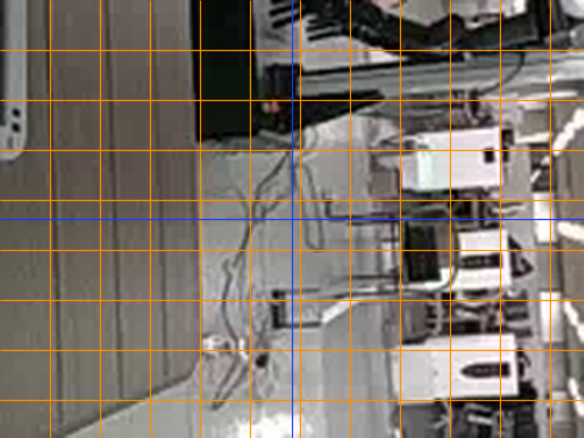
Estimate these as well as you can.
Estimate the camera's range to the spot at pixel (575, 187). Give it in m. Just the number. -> 6.91
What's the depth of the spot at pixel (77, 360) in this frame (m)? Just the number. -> 0.61
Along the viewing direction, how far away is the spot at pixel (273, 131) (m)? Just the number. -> 2.57
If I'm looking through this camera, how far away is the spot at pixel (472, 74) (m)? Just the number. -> 2.33
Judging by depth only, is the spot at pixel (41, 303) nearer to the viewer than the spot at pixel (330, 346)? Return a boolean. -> true
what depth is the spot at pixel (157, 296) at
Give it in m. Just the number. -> 0.74
